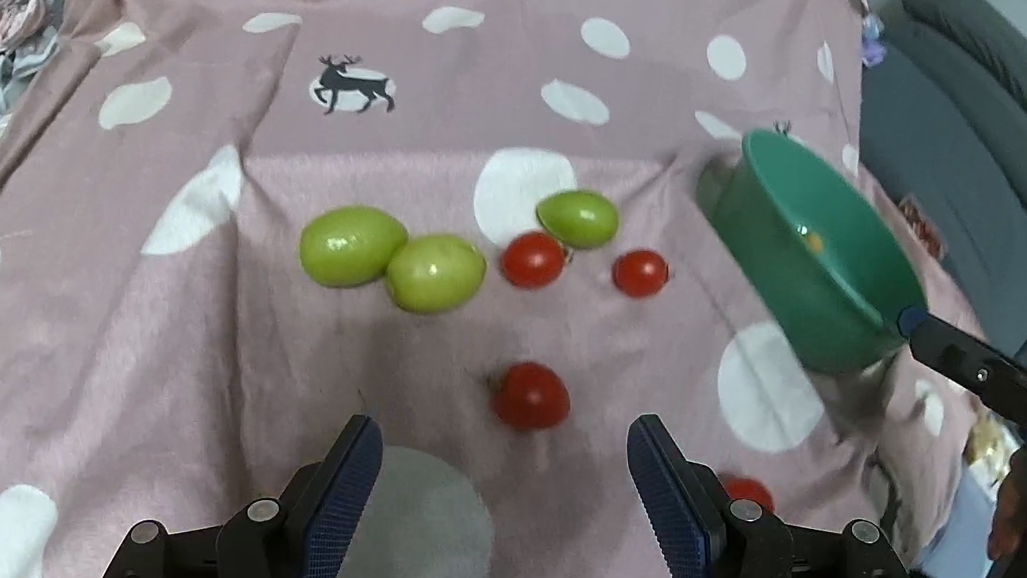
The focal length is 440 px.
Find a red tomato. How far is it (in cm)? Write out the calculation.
Position in the image: (529, 399)
Edges: (492, 396), (569, 396)
Size in pixels = 569 − 492 = 77 px
Real size ≈ 3.1 cm
Depth = focal length × real size ÷ size in pixels = 440 × 3.1 ÷ 77 = 17.7 cm
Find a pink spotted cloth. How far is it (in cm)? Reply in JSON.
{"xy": [141, 351], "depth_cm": 12.9}
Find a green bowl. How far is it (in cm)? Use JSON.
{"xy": [857, 269], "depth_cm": 31.6}
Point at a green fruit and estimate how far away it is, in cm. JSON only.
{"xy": [349, 246], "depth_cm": 18.2}
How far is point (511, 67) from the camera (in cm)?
38.1
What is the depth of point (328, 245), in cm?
17.9
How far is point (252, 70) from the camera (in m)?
0.276
